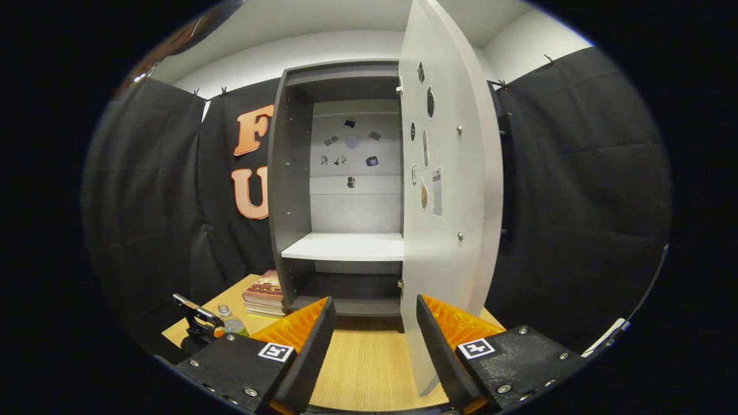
Prompt: Compare the depth of the point at (x=238, y=142) and the cabinet near (x=290, y=184). Which is farther?
Response: The point at (x=238, y=142)

Prompt: If you measured straight from the door near (x=446, y=215) to the point at (x=394, y=301) with a ruler, what would you get?
Response: About 49.5 cm

Prompt: Depth of the door near (x=446, y=215) from the viewer?
Response: About 19.2 cm

Prompt: Which is closest to the camera between the books near (x=264, y=295) and the point at (x=444, y=217)?
Response: The point at (x=444, y=217)

